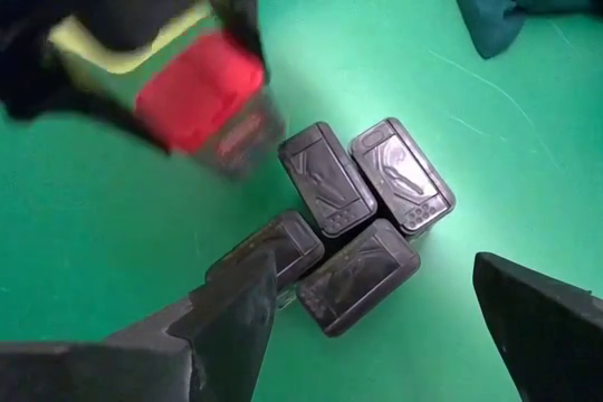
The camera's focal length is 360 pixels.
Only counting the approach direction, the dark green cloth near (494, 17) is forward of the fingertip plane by 20.5 centimeters.
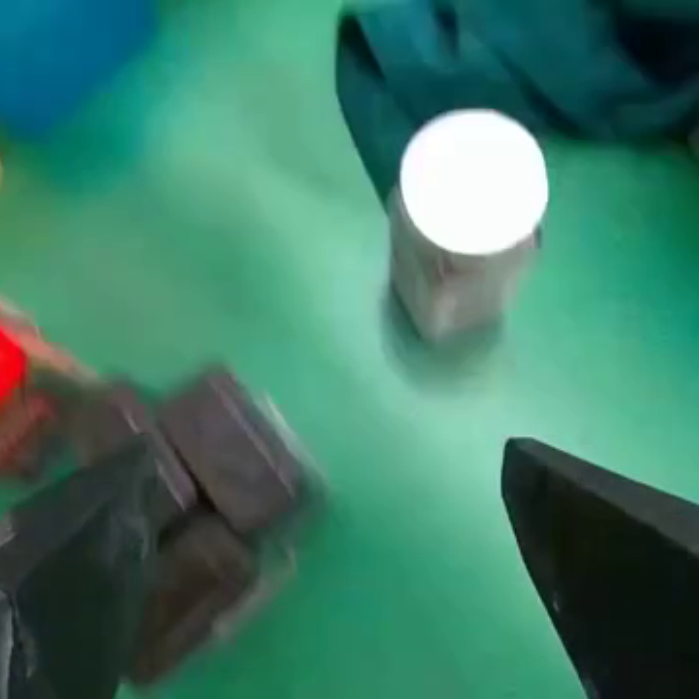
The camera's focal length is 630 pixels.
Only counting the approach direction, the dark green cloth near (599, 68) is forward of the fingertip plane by 21.7 centimeters.
